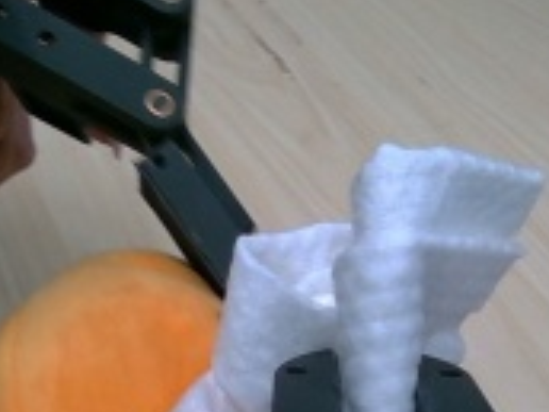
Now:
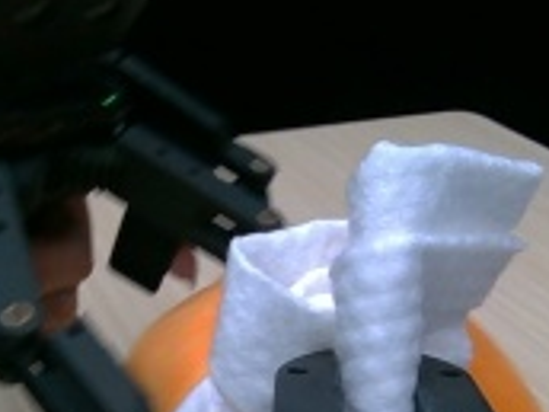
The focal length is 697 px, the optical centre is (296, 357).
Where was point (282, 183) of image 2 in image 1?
out of view
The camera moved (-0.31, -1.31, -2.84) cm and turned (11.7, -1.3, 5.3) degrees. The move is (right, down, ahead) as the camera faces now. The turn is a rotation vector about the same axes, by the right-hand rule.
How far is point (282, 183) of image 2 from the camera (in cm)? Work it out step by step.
Match in image 1: out of view, so can't triangulate
Estimated depth ≈ 53.7 cm
